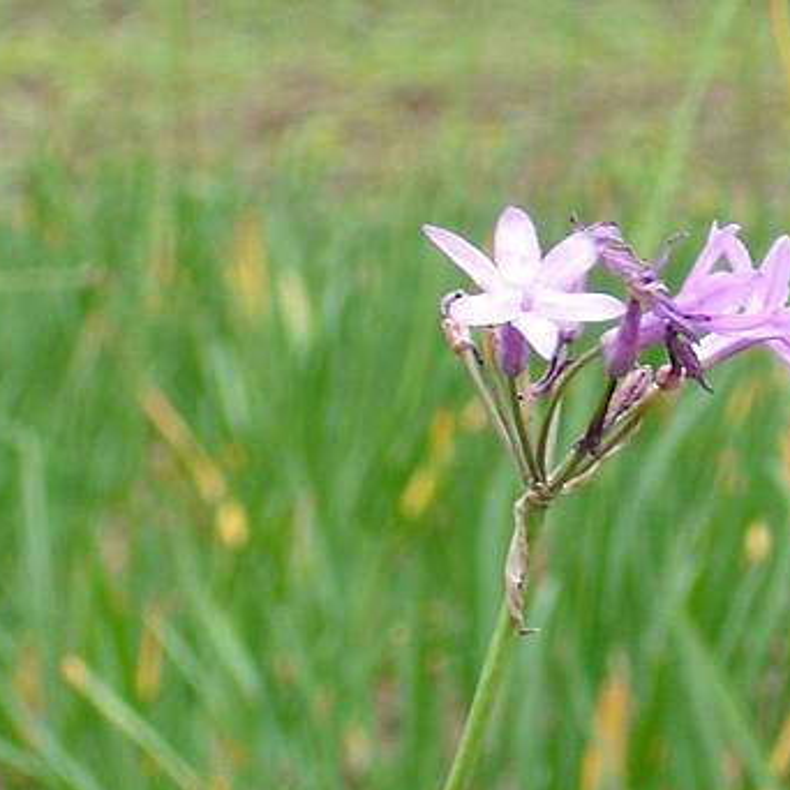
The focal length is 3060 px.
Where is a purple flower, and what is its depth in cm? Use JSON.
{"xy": [525, 285], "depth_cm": 51.7}
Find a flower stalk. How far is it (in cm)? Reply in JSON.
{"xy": [622, 407], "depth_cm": 53.3}
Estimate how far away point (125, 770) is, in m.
0.94
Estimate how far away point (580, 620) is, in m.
0.97
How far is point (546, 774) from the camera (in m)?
0.95
